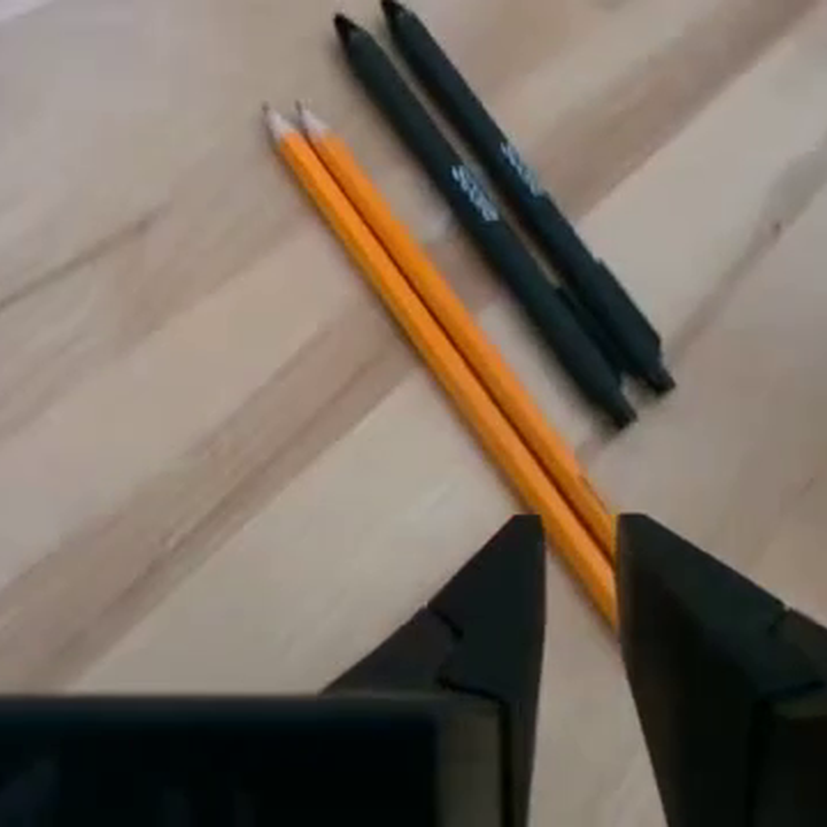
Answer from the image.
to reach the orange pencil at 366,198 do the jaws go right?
no
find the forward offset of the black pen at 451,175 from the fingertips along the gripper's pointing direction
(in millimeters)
112 mm
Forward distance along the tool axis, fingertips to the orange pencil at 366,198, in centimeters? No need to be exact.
10 cm
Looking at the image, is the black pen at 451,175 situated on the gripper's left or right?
left
